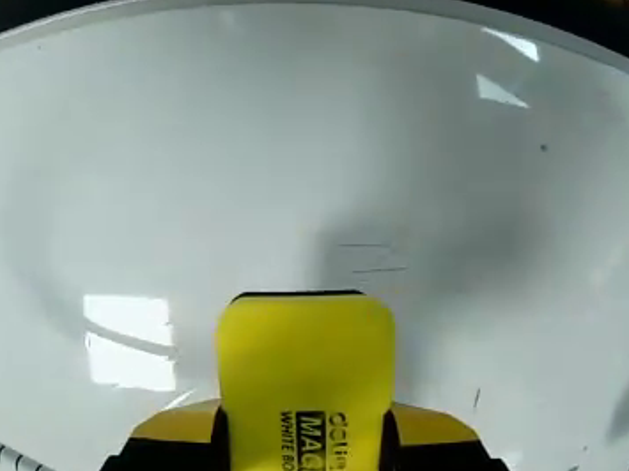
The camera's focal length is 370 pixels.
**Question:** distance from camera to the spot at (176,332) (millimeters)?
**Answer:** Around 179 mm.

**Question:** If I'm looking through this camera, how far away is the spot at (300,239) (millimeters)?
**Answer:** It's roughly 183 mm from the lens.

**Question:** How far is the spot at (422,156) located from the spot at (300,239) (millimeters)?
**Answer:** I get 77 mm.

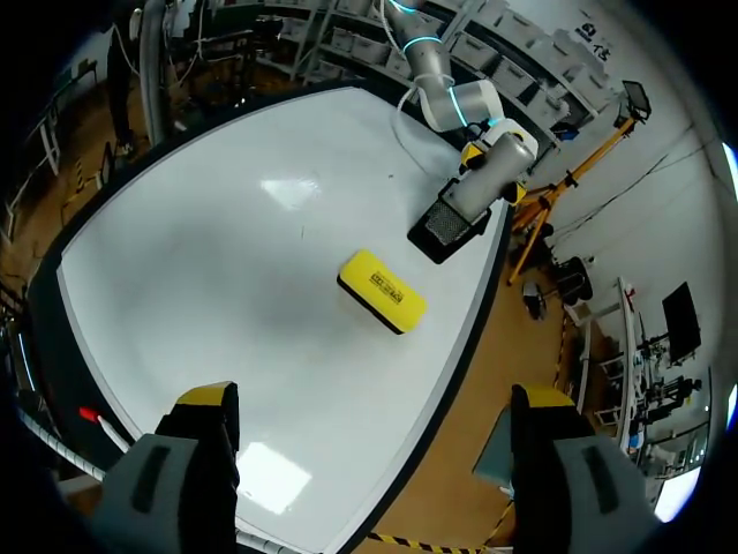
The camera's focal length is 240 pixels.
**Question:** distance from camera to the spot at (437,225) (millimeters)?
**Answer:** Around 330 mm.

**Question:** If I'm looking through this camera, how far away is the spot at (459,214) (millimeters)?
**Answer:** It's roughly 297 mm from the lens.

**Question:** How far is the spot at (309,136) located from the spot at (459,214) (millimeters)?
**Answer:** I get 320 mm.

